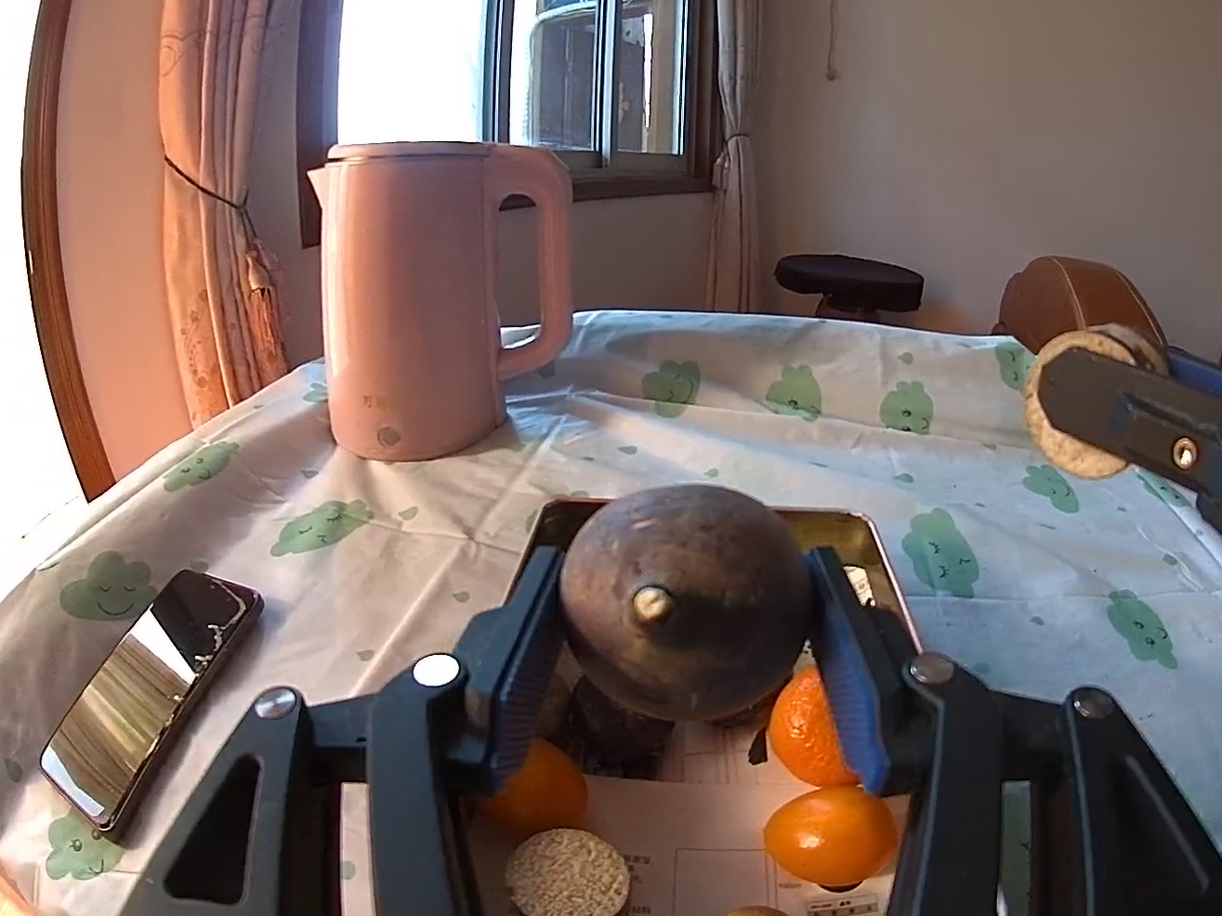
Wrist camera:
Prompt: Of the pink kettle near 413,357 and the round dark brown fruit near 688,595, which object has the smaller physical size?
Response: The round dark brown fruit.

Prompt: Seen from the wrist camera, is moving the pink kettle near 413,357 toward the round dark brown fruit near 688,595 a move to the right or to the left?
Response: Right.

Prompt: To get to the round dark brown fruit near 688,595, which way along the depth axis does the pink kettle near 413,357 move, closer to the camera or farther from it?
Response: Closer.

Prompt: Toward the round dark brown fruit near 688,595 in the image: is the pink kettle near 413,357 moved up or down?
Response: Down.

